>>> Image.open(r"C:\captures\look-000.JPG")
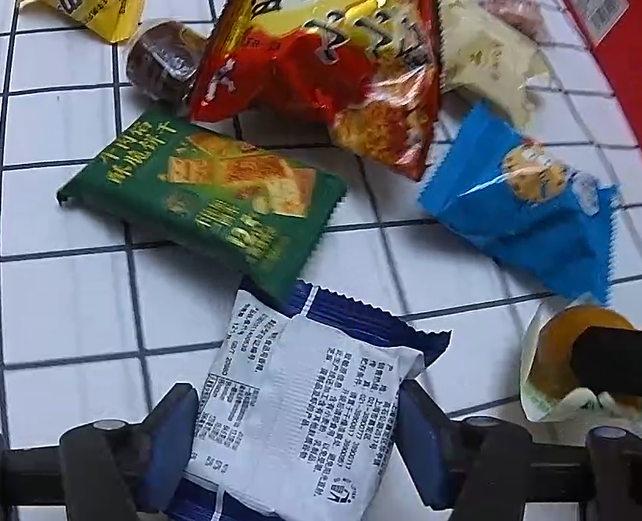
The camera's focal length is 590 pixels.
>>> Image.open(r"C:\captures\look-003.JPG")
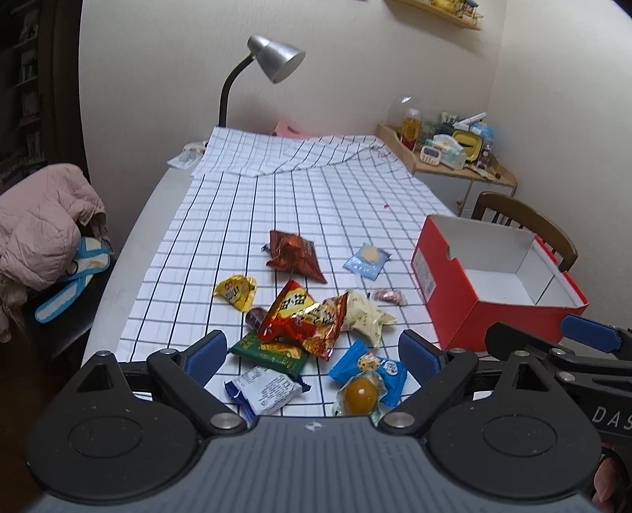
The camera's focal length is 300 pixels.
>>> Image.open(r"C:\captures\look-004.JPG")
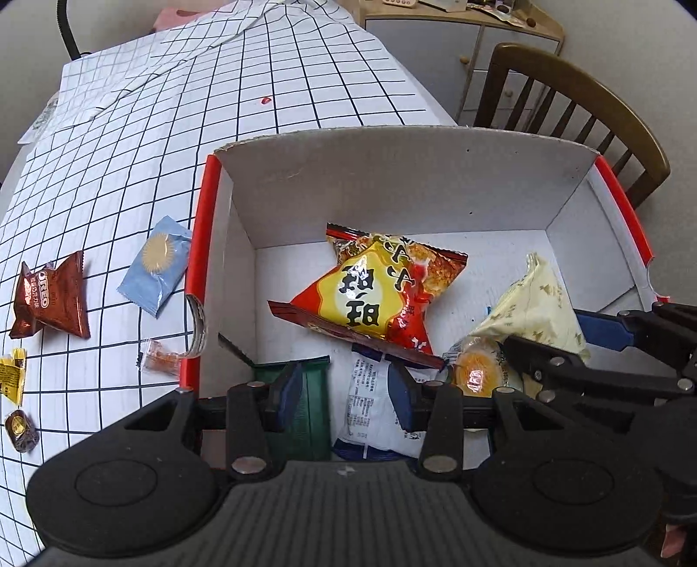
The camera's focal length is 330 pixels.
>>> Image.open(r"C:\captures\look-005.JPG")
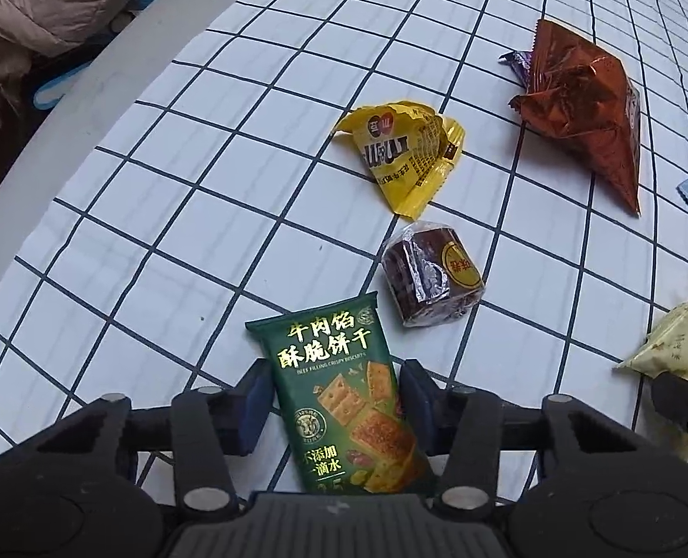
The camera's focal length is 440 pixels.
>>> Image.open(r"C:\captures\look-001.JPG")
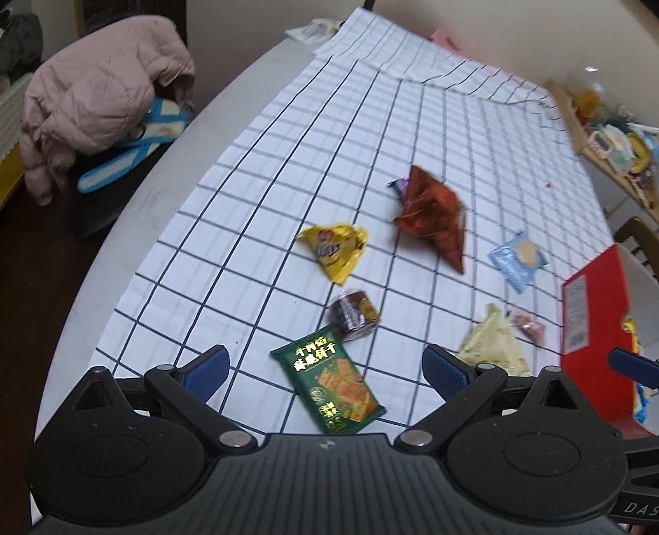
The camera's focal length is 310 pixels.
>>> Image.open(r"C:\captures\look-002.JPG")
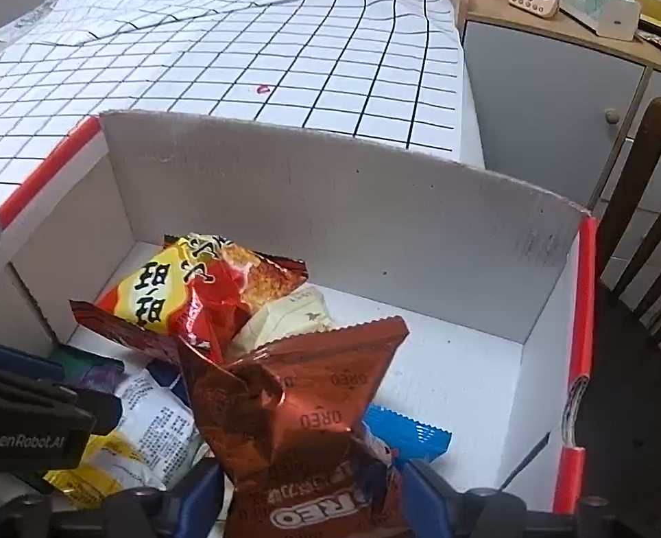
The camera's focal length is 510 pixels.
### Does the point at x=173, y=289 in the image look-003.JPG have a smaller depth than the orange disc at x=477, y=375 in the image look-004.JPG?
no

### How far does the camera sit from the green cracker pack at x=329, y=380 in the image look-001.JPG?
8.7 in

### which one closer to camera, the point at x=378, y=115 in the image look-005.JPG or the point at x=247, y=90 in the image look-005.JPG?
the point at x=378, y=115 in the image look-005.JPG

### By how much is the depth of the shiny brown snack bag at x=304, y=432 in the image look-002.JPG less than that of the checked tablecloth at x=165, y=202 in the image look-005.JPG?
3.1 in

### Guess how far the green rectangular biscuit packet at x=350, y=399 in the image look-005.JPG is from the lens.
5.8 in

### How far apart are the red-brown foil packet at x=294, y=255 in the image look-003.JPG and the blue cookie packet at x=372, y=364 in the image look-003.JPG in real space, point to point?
8.1 in

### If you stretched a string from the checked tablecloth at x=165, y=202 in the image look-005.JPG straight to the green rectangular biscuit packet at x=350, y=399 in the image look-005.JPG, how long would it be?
5.1 in

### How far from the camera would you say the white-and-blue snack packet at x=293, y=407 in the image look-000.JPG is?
5.7 in

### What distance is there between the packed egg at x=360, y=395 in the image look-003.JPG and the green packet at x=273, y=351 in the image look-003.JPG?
4.4 in

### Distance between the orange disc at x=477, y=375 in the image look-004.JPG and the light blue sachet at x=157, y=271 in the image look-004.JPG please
10.2 in

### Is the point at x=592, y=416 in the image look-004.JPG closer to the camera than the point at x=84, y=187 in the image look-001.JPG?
yes

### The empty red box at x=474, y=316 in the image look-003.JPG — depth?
13.1 in

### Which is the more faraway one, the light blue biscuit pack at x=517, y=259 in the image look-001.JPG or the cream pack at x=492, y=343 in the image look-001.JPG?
the light blue biscuit pack

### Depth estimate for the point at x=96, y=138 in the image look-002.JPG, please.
11.0 in

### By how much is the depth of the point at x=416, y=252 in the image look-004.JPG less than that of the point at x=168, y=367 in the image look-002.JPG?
2.6 in

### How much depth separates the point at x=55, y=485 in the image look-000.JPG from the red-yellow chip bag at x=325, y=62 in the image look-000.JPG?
4.5 in

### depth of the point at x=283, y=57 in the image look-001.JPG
19.2 in

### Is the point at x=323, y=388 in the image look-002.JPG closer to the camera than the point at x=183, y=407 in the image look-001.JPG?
no

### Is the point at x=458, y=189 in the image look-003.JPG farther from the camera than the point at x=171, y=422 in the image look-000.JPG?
yes

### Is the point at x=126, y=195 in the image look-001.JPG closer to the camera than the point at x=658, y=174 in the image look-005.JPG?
no

